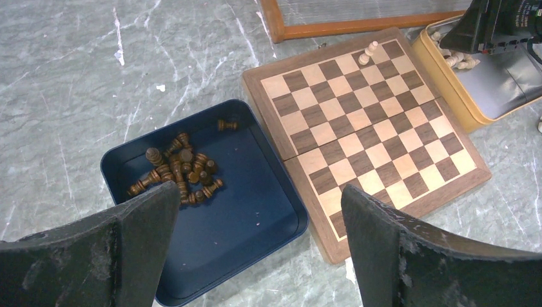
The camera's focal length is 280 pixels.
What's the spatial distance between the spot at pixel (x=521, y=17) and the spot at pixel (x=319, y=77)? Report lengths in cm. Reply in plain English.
approx 25.1 cm

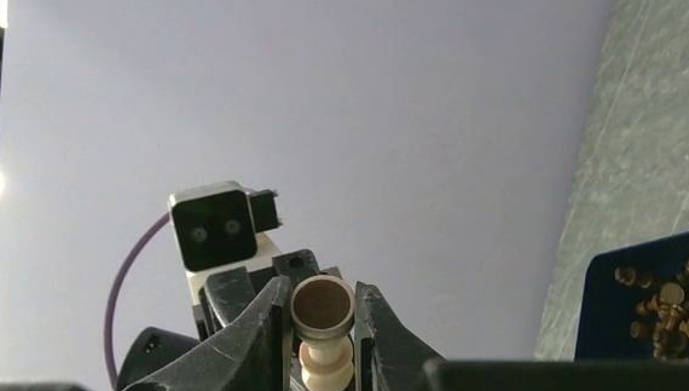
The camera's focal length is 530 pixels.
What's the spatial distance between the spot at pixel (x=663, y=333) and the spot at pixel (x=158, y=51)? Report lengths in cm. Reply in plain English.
approx 71.9 cm

